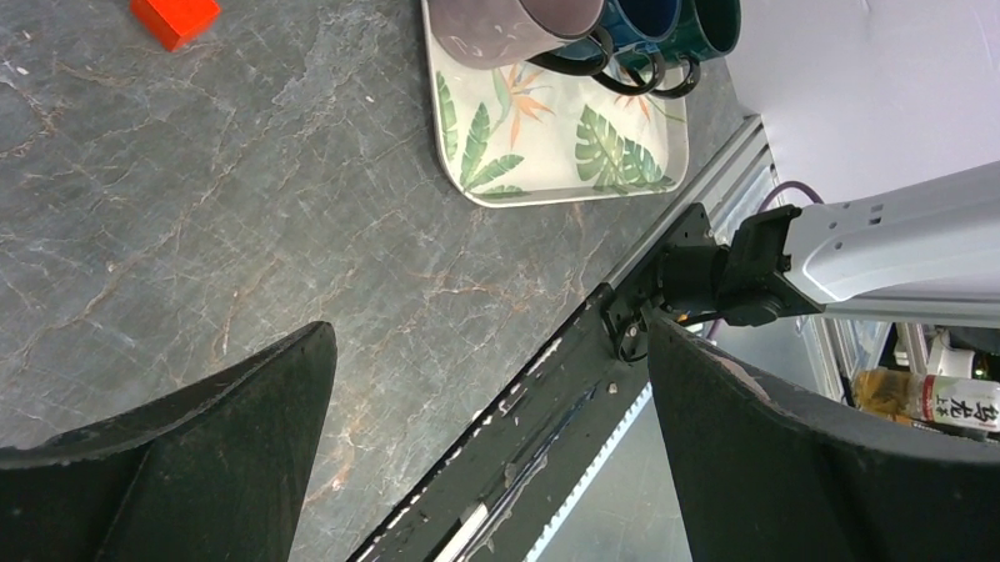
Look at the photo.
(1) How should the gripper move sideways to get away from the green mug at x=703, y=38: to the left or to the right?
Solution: left
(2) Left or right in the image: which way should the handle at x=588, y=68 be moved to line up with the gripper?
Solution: left
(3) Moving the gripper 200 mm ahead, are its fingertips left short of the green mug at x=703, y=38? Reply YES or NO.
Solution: YES
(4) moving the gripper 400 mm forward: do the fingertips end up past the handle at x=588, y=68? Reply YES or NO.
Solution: YES
